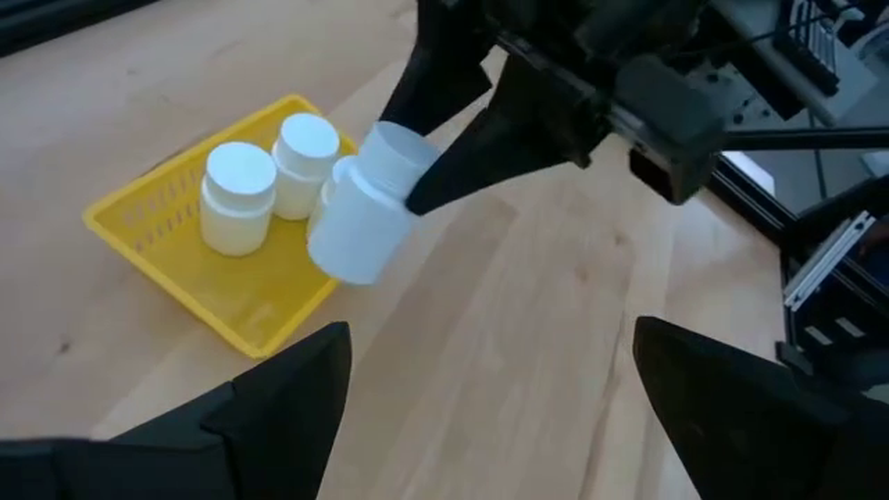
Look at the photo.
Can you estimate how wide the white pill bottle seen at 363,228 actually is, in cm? Approximately 3.9 centimetres.
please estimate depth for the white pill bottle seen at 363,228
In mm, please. Approximately 206 millimetres.
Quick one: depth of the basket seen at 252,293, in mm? Approximately 290 millimetres.
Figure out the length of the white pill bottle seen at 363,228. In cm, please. Approximately 7.8 centimetres.
